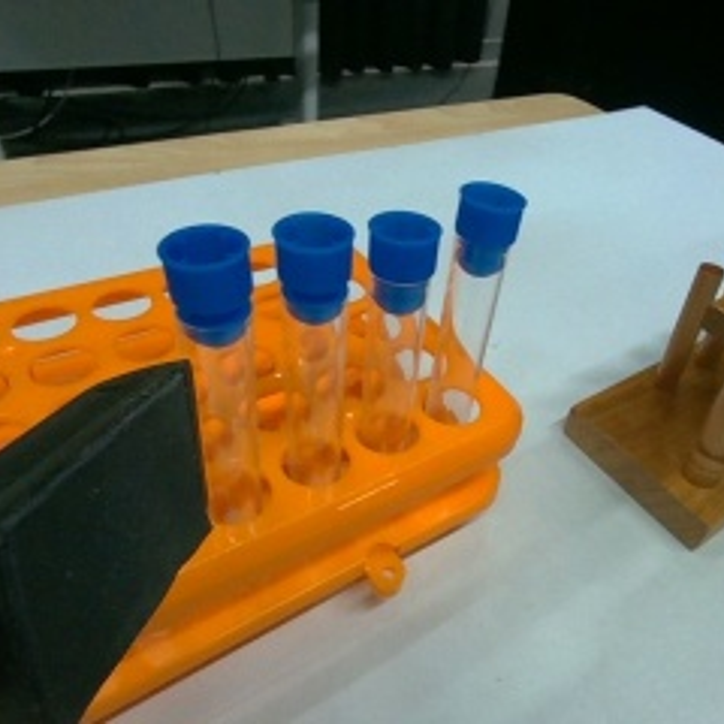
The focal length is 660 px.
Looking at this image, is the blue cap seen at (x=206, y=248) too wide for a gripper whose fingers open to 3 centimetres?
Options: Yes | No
No
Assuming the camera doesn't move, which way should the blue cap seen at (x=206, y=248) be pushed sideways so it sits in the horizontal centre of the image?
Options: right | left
right
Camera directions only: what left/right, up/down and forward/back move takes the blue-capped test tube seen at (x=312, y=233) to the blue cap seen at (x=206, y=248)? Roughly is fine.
2 centimetres left; 1 centimetre down; 1 centimetre back
